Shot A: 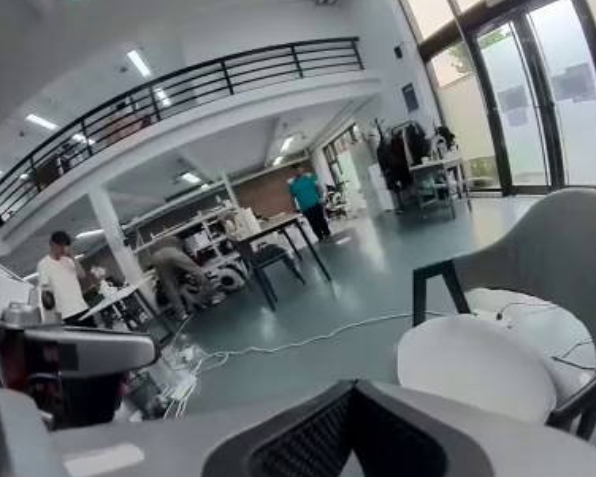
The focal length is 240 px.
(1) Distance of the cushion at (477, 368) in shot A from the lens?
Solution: about 0.37m
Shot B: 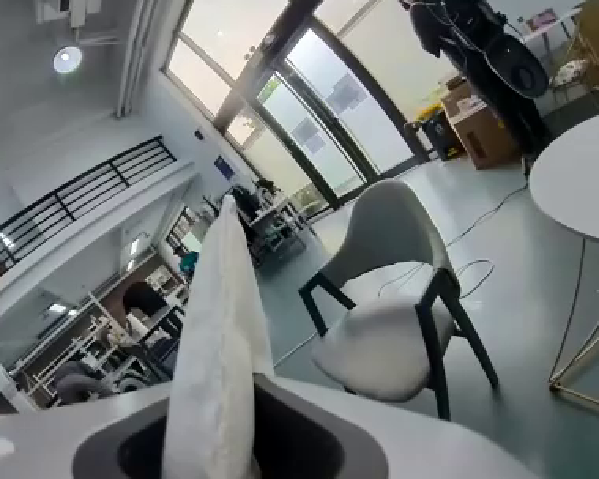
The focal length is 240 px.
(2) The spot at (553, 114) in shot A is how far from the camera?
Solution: about 1.61m
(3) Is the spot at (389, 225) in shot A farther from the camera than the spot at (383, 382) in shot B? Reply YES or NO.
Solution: YES
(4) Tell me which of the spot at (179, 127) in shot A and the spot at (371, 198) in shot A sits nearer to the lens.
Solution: the spot at (179, 127) in shot A
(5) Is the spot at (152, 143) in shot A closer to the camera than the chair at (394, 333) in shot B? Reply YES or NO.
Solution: NO
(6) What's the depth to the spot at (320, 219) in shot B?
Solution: about 4.29m
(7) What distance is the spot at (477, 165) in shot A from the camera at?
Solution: about 2.99m
